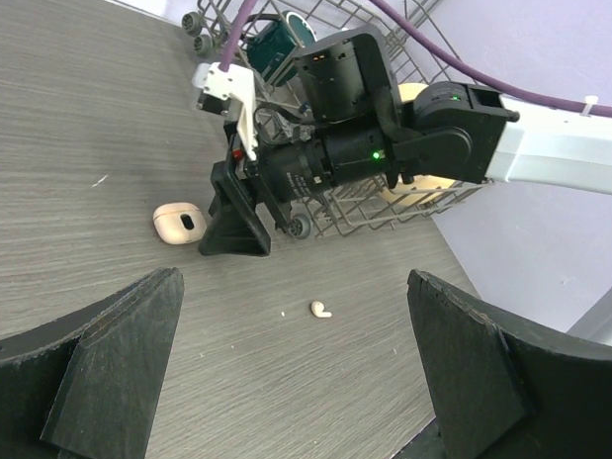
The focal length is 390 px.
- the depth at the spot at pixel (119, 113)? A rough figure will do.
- 45 cm or so.
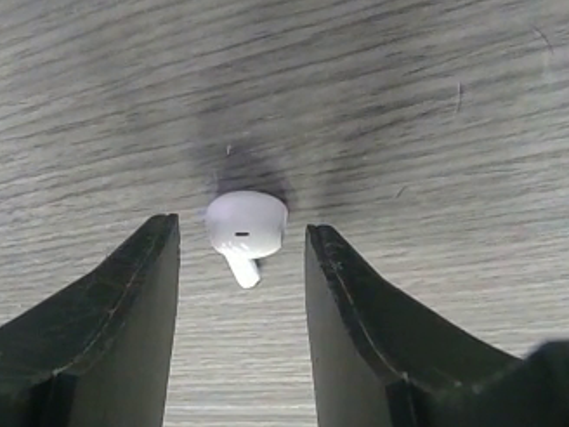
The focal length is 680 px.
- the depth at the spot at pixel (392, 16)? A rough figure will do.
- 12 cm or so.
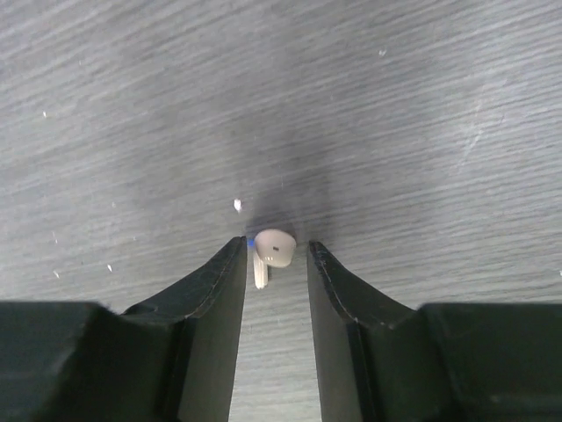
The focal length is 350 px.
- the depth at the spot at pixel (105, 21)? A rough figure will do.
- 12 cm or so.
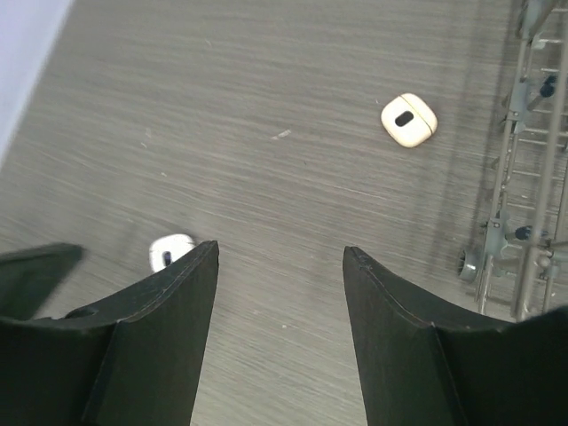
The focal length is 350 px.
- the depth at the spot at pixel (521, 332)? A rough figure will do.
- 4 cm or so.
